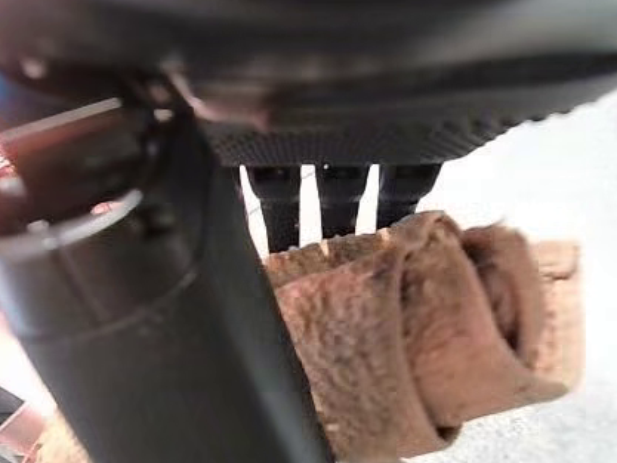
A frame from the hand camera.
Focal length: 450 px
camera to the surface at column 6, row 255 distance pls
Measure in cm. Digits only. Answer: 5.2
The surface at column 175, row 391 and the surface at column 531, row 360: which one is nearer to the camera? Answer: surface at column 175, row 391
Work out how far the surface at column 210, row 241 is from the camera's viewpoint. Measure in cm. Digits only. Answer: 6.3
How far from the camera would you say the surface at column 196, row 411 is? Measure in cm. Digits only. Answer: 6.5
